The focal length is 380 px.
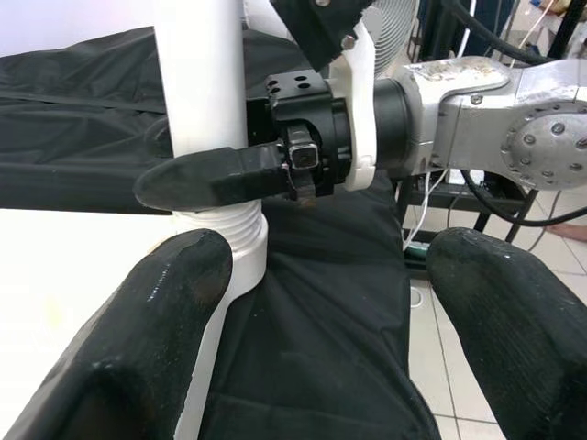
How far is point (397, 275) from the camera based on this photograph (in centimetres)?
28.1

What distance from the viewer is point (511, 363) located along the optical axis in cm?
6.7

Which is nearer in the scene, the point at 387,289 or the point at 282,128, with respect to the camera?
the point at 282,128

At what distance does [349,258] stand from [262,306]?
0.083 m

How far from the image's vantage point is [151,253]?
8.1 centimetres

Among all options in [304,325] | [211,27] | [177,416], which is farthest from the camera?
[304,325]

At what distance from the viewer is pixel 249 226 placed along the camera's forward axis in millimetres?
216

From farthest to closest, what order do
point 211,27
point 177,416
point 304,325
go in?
point 304,325 → point 211,27 → point 177,416

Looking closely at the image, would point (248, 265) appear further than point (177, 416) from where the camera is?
Yes

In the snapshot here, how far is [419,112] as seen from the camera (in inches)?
7.05

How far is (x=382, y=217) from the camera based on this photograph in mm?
332

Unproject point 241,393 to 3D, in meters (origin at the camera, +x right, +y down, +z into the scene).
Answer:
(-0.029, 0.091, 0.194)

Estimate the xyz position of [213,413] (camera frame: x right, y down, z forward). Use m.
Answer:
(-0.042, 0.097, 0.185)

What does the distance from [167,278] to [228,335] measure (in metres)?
0.154

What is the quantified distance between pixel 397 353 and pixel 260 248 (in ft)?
0.343

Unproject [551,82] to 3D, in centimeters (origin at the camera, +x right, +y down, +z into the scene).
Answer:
(11.8, -6.4, 17.0)

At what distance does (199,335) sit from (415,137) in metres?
0.149

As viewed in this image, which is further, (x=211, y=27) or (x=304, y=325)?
(x=304, y=325)

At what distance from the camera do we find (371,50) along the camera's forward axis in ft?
0.508

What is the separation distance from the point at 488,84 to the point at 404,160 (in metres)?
0.052

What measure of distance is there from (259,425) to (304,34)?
177mm

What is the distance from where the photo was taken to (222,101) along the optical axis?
17.0cm

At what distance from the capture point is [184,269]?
0.249ft
